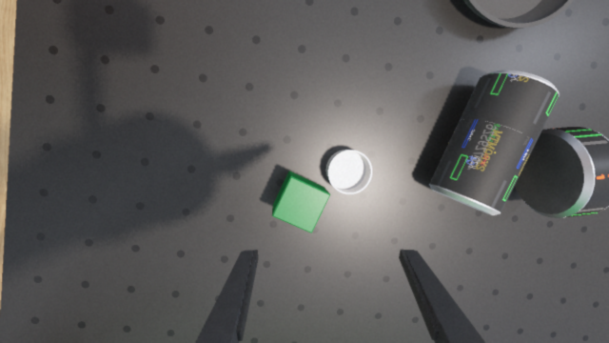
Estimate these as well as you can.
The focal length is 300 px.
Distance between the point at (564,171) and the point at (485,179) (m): 0.07 meters
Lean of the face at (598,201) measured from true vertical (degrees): 62 deg
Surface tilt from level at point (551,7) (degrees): 62 deg
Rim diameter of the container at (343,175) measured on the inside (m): 0.04 meters
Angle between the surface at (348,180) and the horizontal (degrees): 0 deg
